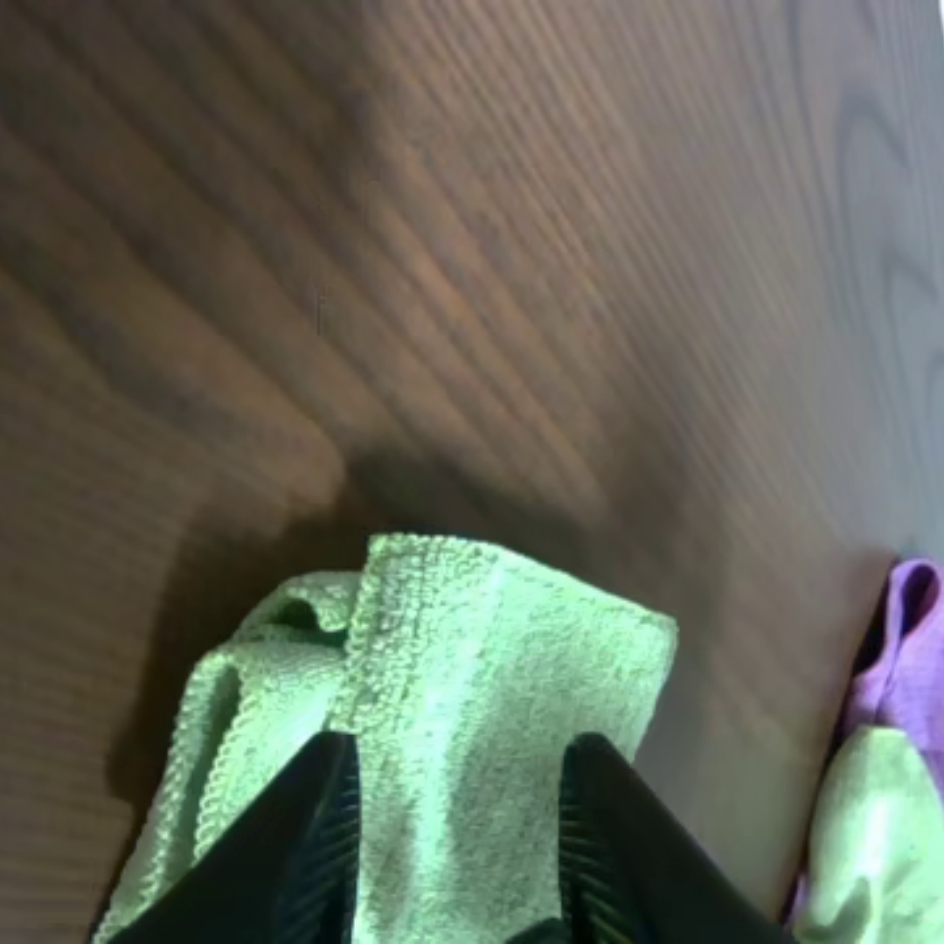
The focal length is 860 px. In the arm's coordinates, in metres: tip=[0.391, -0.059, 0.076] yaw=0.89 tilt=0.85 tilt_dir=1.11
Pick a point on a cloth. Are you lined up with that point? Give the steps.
Cloth: at (454, 654)
Going straight down, the gripper lands at: (75, 562)
Gap right in the image ~ 0.059 m
Gap up in the image ~ -0.027 m
Image right, in the arm's axes = (cos(yaw), sin(yaw)) = (cos(0.89), sin(0.89)) = (0.629, 0.777)
Image up, in the arm's axes = (-sin(yaw), cos(yaw)) = (-0.777, 0.629)
Move = gap right * image right + gap up * image up = 0.059 * (0.629, 0.777) + (-0.027) * (-0.777, 0.629) = (0.058, 0.029) m
New position = tip + move = (0.391, -0.059) + (0.058, 0.029) = (0.449, -0.030) m
Length of the move = sqrt(0.058**2 + 0.029**2) = 0.065 m
Lined up (within 0.02 m)? 0.065 >= 0.02, so no
